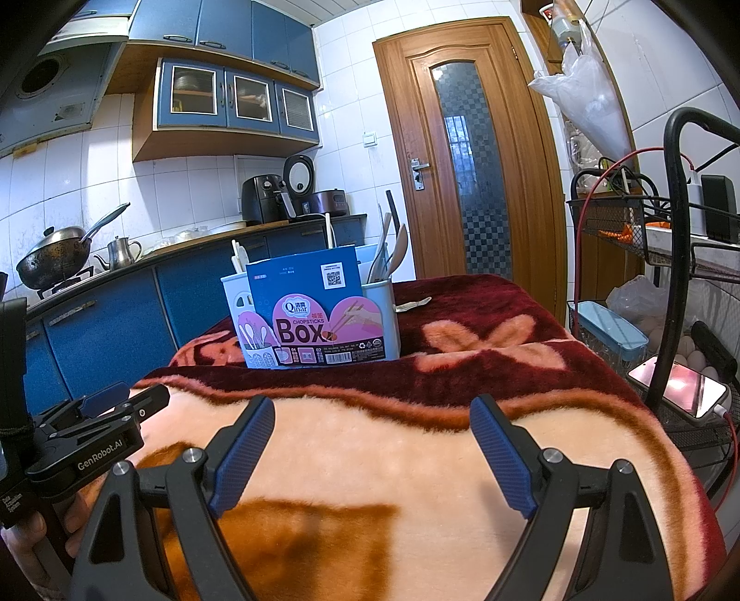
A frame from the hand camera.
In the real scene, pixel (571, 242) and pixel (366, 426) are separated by 1477 millimetres, point to point.
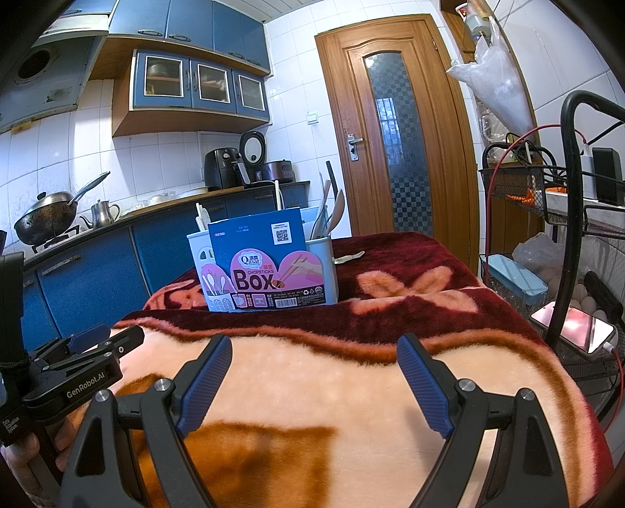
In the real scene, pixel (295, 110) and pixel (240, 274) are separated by 1633 millimetres, point to point.
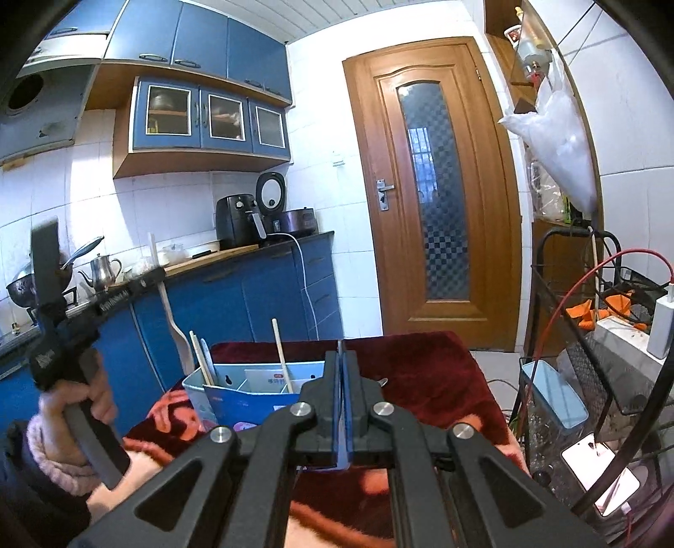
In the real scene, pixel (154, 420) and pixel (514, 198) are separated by 1625 millimetres, point to point.
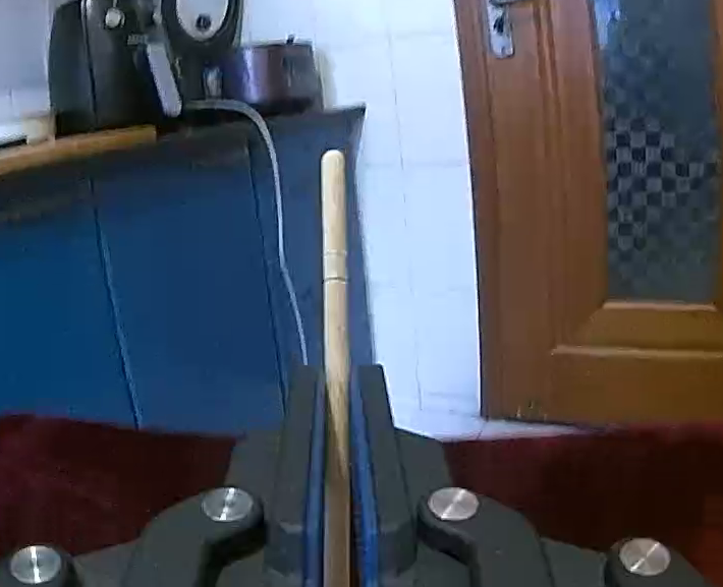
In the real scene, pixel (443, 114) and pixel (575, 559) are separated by 1361 millimetres, point to point.
